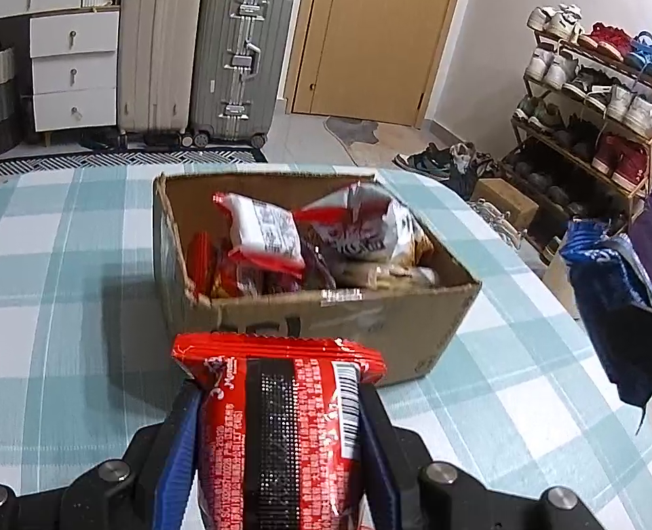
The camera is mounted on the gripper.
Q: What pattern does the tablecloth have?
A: The tablecloth has a checked pattern.
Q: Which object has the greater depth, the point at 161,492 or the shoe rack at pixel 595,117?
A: shoe rack at pixel 595,117
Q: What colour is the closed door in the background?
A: Light brown
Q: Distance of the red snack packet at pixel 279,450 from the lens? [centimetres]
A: 9.2
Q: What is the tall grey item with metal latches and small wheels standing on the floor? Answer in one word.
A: Suitcase
